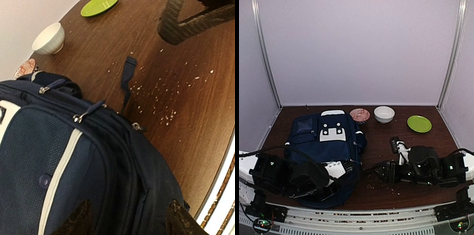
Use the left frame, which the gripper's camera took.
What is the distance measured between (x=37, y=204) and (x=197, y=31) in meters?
0.21

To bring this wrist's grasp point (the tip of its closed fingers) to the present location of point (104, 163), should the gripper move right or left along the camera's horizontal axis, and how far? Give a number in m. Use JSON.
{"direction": "left", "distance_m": 0.020}

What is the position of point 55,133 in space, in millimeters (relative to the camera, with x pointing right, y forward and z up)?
(-68, 171, -17)

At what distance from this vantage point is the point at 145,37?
359 millimetres

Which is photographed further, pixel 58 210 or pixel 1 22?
pixel 1 22

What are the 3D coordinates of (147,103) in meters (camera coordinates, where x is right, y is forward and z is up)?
(0.053, 0.292, 0.025)

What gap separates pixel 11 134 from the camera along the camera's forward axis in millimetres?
185

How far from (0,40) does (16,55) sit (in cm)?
9.6

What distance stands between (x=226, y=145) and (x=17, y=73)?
1.904 feet

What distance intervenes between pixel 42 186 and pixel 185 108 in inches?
9.40

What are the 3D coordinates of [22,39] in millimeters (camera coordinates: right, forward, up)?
(-388, 547, 317)

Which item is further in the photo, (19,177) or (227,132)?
(227,132)

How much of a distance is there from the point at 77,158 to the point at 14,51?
617 millimetres

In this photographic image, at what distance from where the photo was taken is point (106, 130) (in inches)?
6.69

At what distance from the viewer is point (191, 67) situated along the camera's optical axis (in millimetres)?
284

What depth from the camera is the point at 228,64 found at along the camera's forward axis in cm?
25.5

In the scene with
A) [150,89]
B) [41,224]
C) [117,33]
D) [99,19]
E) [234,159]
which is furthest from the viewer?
[99,19]

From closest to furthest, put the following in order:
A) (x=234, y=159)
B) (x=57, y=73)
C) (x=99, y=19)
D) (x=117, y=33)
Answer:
(x=234, y=159)
(x=117, y=33)
(x=57, y=73)
(x=99, y=19)

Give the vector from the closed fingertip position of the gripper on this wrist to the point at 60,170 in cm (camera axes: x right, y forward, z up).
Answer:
(-6.5, 6.6, 0.3)

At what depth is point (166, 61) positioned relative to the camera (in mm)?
311

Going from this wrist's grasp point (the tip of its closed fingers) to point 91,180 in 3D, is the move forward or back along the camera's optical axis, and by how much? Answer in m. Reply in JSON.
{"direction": "forward", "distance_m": 0.059}

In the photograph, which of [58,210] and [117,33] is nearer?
[58,210]

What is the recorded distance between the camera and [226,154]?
0.676 feet

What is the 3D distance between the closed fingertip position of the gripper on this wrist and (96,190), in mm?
64

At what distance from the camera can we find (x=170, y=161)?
0.782 feet

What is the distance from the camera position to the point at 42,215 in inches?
5.65

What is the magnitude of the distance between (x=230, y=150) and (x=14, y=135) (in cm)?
30.5
